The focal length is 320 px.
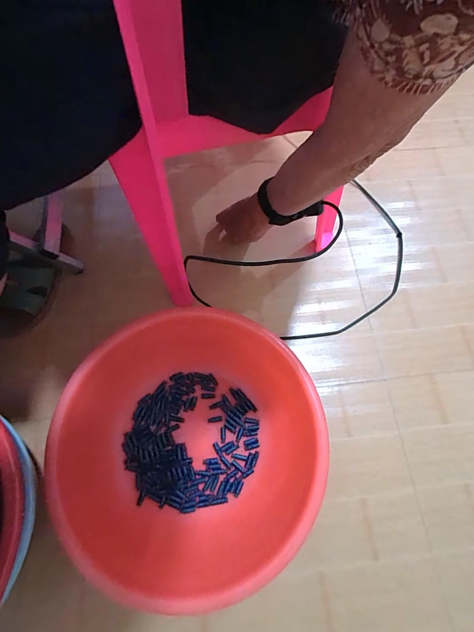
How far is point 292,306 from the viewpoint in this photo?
23.00 inches

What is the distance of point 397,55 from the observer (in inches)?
7.59

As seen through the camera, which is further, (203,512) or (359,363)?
(359,363)

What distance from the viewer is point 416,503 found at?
47.2 centimetres

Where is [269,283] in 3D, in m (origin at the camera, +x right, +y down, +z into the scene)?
(0.061, -0.061, 0.603)

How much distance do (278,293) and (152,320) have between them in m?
0.244

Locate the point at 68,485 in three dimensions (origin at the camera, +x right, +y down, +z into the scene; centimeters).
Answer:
(-21.4, 21.5, 40.2)

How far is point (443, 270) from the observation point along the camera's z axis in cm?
61.5

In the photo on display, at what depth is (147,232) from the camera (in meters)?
0.430

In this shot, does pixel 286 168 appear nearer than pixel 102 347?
Yes

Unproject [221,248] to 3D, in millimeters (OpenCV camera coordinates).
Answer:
(-31, -134, 632)

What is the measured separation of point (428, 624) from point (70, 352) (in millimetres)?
670

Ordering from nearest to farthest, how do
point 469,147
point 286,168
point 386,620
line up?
point 286,168
point 386,620
point 469,147

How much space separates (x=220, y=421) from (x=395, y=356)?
1.055 ft

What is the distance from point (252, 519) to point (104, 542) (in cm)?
19.1

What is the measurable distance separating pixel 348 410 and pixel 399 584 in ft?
0.770

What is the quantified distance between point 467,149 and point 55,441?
0.975 meters

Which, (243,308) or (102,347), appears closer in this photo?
(102,347)

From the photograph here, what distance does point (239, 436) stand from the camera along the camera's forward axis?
0.503 meters

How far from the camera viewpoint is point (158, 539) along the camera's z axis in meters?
0.425

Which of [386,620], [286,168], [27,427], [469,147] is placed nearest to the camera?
[286,168]

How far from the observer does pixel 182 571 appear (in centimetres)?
38.8

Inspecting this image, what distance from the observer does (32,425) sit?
511 mm
